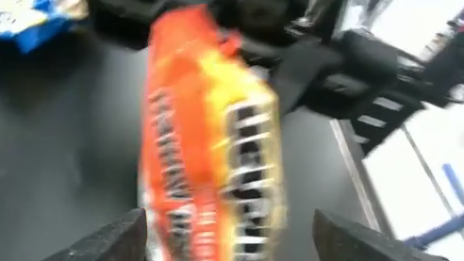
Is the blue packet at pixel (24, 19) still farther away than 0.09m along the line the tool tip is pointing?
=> Yes
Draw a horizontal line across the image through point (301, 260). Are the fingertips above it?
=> Yes
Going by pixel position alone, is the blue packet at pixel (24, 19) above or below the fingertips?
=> Above
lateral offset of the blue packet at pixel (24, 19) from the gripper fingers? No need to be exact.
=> Left by 14cm
